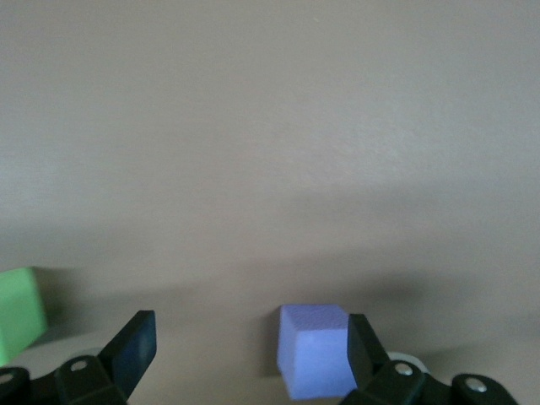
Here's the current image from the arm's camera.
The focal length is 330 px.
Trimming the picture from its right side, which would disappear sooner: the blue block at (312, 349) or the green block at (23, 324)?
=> the blue block
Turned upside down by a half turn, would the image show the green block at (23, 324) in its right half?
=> yes
